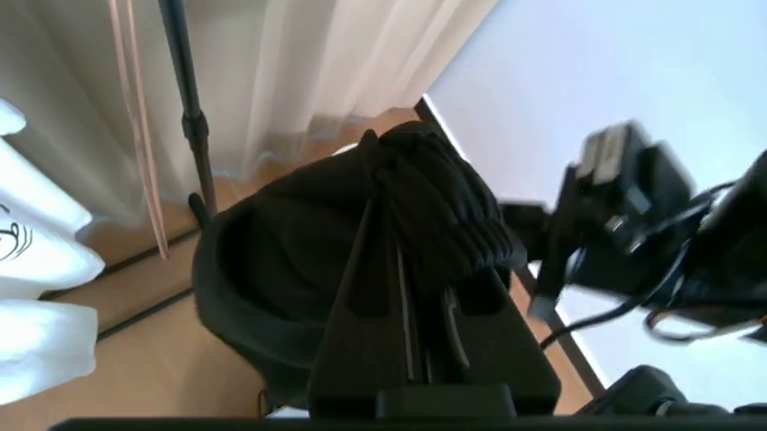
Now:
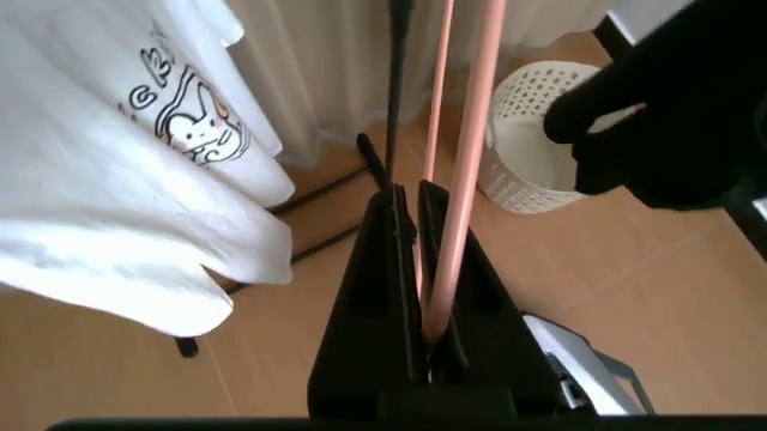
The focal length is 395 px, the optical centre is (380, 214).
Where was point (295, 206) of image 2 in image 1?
[113, 271]
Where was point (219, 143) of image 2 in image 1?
out of view
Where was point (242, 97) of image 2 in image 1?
[27, 181]
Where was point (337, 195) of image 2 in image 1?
[164, 257]
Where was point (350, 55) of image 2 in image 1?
[169, 131]
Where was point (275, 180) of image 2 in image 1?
[77, 262]
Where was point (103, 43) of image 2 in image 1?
out of view
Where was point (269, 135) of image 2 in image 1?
[68, 211]
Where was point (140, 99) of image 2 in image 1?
out of view
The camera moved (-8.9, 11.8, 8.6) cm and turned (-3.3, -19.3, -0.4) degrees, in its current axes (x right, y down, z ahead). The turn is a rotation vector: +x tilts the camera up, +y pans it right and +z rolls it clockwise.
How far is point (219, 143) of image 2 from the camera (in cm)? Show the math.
Match in image 1: out of view, so can't triangulate
Depth ≈ 57.5 cm
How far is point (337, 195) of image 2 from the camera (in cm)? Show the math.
Match in image 1: (164, 257)
Lens distortion: small
Without the rotation = (164, 257) rotated by (3.3, 19.3, 0.4) degrees = (315, 230)
Disparity in y = 230 - 195 = 35 px
Pixels from centre = 230 - 214 = 16 px
Depth = (focal length · move down - pixels from centre · move ahead) / disparity = (395 · 11.8 - 16 · 8.6) / 35 = (4661 - 137.6) / 35 = 4523.4 / 35 = 129.2 cm
